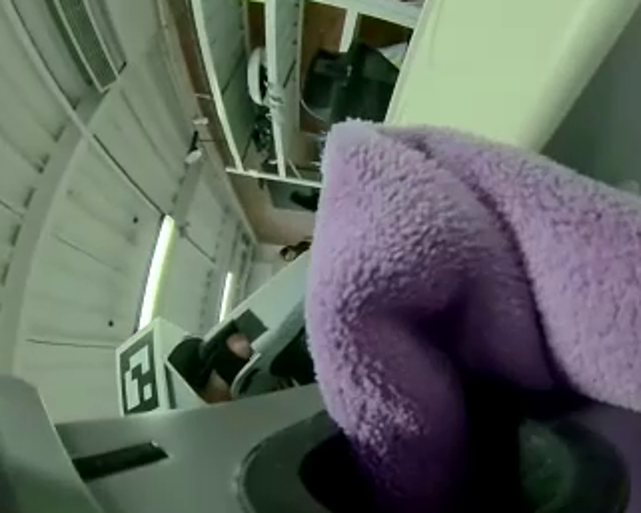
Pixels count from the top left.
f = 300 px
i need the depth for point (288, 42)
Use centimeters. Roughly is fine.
193

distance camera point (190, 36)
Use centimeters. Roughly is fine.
242

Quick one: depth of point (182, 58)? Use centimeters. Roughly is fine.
269

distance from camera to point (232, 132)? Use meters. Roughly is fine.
2.58

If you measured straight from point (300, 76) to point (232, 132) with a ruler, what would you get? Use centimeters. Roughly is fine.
77

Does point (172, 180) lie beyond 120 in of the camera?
yep

